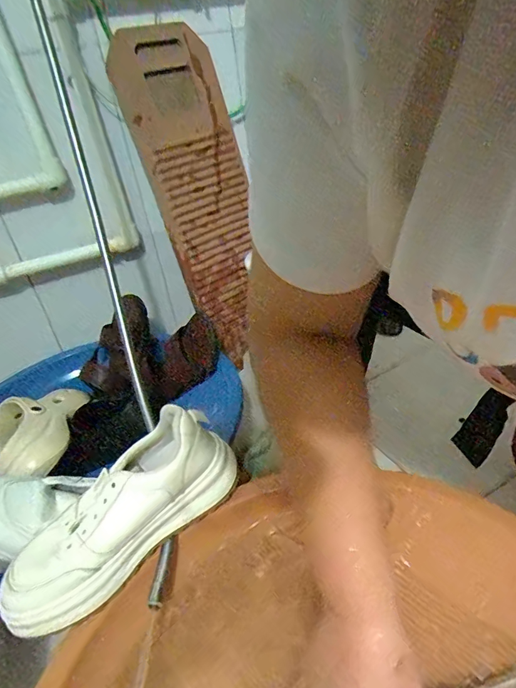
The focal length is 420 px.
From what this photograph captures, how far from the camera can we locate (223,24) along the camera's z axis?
0.765 metres

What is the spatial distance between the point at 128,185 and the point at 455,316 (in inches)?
31.43

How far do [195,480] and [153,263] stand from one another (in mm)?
614

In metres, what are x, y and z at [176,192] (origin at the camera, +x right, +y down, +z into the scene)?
(-0.148, -0.276, 0.770)

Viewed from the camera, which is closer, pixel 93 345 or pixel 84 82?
pixel 84 82

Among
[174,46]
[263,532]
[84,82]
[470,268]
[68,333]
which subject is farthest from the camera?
[68,333]

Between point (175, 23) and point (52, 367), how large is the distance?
2.125ft

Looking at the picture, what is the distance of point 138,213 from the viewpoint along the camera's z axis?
87.1 cm

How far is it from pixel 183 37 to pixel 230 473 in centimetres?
73.5

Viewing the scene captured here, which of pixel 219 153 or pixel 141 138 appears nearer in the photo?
pixel 141 138

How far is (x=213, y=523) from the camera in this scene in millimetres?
472

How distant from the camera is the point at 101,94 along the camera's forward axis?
70.7 cm

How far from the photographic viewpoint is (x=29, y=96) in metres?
0.673

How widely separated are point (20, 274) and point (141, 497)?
1.914 feet

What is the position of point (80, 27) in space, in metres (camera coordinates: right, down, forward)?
(-0.273, -0.486, 0.647)

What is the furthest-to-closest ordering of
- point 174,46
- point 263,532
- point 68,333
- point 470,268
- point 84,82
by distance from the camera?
point 68,333, point 174,46, point 84,82, point 263,532, point 470,268

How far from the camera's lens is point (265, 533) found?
47.1 centimetres

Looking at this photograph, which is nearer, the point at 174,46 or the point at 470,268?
the point at 470,268

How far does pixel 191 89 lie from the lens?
76.4 cm

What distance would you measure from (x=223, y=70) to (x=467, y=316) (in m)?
0.799

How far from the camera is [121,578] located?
0.397m

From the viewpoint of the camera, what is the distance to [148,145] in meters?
0.713

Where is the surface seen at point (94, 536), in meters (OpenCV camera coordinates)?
(-0.148, 0.174, 0.381)
